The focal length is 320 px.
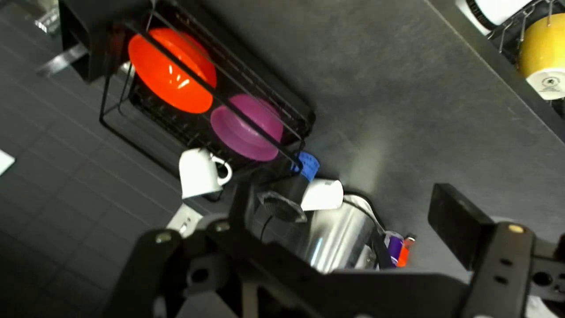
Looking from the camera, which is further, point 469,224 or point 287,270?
point 469,224

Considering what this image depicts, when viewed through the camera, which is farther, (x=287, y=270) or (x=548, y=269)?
(x=548, y=269)

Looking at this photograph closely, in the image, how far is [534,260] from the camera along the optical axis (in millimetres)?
103

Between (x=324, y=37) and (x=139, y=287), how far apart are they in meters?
0.394

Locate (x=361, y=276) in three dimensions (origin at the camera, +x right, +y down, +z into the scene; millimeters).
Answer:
(23, 34, 93)

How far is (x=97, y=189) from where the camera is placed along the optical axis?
69.9 centimetres

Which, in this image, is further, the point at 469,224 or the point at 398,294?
the point at 469,224

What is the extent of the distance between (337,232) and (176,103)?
40.0 cm

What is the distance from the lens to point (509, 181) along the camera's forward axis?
1.531 feet

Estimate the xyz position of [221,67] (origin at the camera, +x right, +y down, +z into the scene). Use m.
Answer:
(-0.088, -0.131, 0.465)

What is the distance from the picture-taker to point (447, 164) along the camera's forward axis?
1.627ft

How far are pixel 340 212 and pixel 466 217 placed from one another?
1.858 ft

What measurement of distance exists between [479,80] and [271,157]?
1.117 feet

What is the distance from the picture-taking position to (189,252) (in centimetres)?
10.8

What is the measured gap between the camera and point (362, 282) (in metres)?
0.090

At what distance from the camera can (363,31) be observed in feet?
1.265

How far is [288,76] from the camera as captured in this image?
1.649 ft

